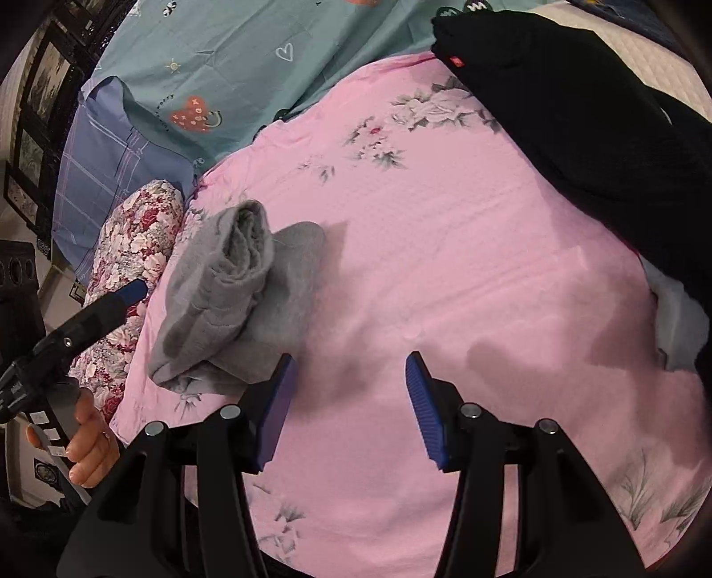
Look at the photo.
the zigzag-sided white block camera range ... Not in this picture.
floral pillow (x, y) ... column 134, row 249
